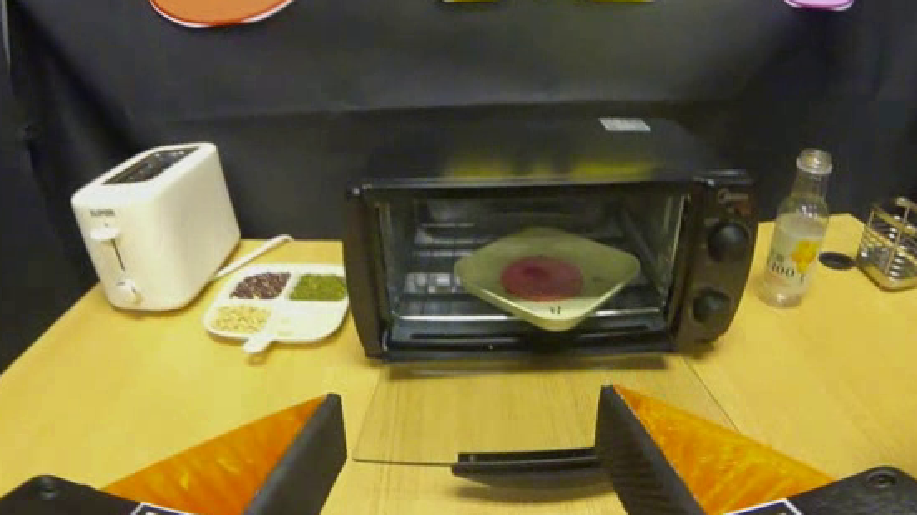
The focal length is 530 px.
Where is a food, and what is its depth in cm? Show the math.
Location: (542, 278)
Edges: (500, 278), (582, 278)
Size in the image = 582 − 500 = 82 px
Physical size ≈ 7.0 cm
Distance = focal length × physical size ÷ size in the image = 530 × 7.0 ÷ 82 = 45.2 cm
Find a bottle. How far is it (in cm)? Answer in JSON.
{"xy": [801, 220], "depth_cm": 44.4}
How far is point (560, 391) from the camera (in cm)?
39.2
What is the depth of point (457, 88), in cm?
69.7
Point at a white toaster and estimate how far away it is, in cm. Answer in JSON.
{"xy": [152, 206], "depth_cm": 45.3}
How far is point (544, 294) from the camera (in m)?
0.420
